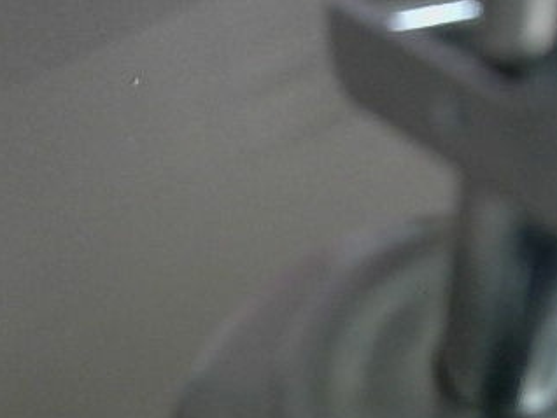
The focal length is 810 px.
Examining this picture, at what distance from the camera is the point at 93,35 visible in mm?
250

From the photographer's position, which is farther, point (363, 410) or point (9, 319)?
point (9, 319)

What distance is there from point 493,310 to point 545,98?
3.3 centimetres

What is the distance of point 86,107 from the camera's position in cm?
25.9

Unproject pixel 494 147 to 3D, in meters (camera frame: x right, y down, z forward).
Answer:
(0.023, -0.007, 0.086)

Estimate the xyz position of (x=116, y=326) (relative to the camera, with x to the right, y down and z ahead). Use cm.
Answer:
(-5.9, 4.3, 30.4)

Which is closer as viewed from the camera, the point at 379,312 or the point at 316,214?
the point at 379,312

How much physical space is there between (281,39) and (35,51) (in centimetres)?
7.6

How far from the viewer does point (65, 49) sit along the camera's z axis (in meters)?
0.249

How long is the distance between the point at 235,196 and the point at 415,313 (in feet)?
0.581

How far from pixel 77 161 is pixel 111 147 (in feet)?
0.037

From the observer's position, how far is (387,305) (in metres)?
0.126

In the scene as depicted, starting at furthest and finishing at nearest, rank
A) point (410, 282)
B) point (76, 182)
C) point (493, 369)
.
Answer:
point (76, 182) > point (410, 282) > point (493, 369)

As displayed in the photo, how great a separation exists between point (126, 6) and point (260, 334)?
142mm

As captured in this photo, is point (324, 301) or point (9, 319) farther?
point (9, 319)

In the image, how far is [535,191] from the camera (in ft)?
0.270

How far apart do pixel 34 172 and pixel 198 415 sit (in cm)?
15.1

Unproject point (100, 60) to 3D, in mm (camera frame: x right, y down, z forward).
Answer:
(-53, -44, 254)

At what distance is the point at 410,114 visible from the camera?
0.335ft

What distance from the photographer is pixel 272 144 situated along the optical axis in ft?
0.952

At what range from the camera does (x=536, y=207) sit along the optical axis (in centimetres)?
8.3

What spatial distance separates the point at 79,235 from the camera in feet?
0.920

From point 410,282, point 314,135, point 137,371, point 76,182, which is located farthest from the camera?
point 137,371
